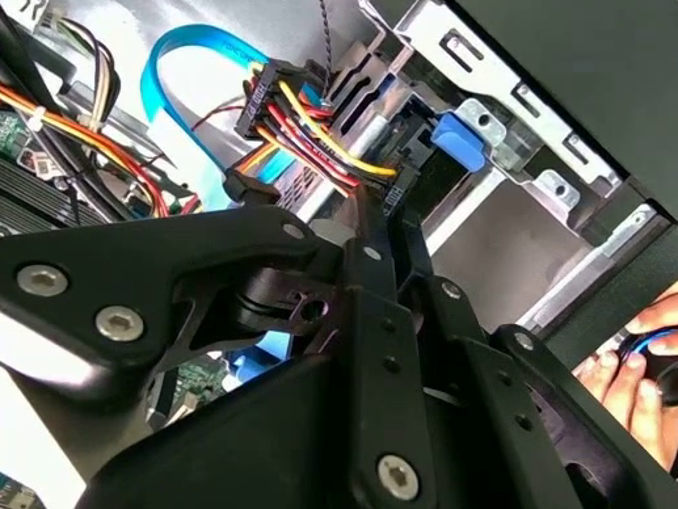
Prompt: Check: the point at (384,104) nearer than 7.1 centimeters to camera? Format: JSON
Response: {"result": false}

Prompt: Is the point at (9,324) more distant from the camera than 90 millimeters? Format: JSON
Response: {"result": false}

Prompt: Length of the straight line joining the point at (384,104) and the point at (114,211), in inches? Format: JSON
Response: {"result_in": 5.6}

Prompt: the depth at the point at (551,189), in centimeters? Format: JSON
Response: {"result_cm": 16.5}

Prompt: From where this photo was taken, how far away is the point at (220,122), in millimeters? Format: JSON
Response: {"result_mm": 304}

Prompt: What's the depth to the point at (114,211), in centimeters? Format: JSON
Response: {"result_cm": 24.1}

